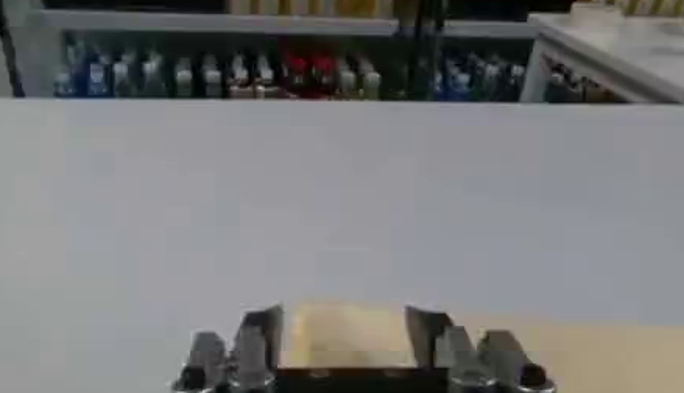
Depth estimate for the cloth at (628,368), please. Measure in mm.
302 mm
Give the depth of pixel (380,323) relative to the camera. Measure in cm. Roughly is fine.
30 cm
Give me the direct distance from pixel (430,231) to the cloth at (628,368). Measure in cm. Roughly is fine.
16 cm
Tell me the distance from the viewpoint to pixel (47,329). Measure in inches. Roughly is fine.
11 in
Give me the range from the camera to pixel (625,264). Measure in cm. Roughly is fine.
39 cm
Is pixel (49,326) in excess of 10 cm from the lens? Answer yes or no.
yes
